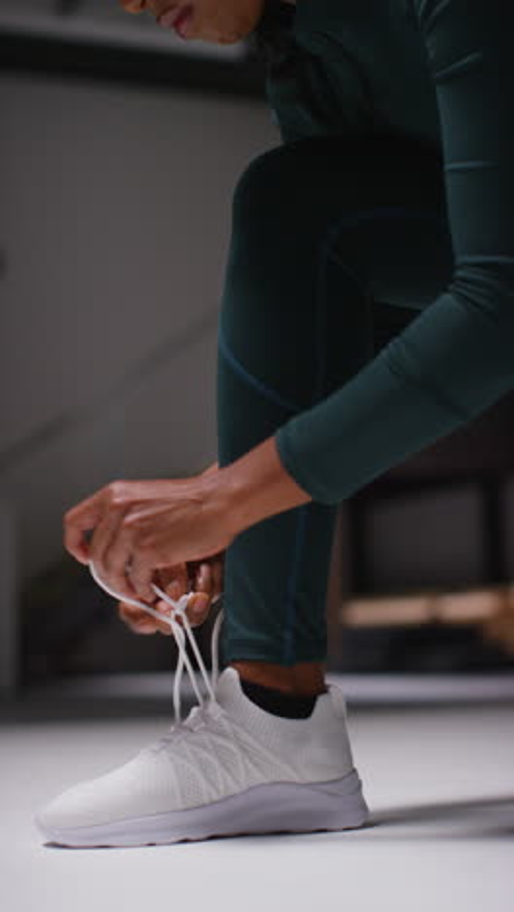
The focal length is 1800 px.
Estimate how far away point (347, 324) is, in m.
1.544
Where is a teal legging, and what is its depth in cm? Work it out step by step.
Pixel: (312, 340)
Edges: (250, 655), (355, 141)
Apparent size = sqrt((355 - 250)^2 + (655 - 141)^2) = 525 px
Actual size: about 44.8 cm
Distance from the camera = focal length * actual size / apparent size = 1800 * 44.8 / 525 = 153.6 cm
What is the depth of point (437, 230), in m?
1.579
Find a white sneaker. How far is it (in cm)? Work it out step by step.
Pixel: (219, 772)
Edges: (36, 819), (347, 745)
Apparent size = sqrt((347 - 36)^2 + (819 - 745)^2) = 320 px
Actual size: about 26.7 cm
Distance from the camera = focal length * actual size / apparent size = 1800 * 26.7 / 320 = 150.2 cm
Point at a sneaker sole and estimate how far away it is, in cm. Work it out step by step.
Pixel: (234, 817)
Edges: (51, 840), (363, 798)
Apparent size = sqrt((363 - 51)^2 + (840 - 798)^2) = 315 px
Actual size: about 26.4 cm
Distance from the camera = focal length * actual size / apparent size = 1800 * 26.4 / 315 = 150.9 cm
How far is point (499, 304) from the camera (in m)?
1.282
